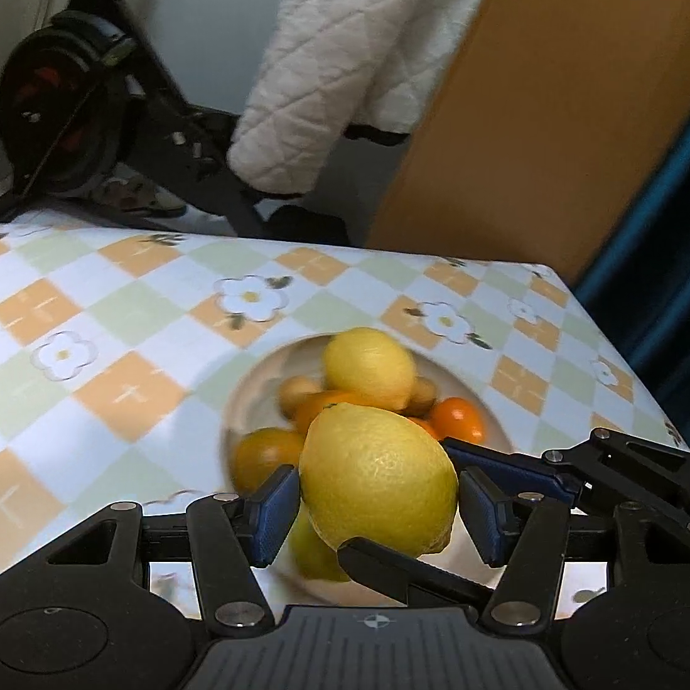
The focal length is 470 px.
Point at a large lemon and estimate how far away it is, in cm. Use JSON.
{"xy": [362, 361], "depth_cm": 28.3}
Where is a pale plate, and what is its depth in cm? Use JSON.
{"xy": [250, 409], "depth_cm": 27.6}
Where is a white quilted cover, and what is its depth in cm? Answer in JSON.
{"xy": [373, 18], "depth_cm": 54.0}
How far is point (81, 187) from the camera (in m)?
0.960
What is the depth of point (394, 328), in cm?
40.1
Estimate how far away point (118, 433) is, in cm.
24.2
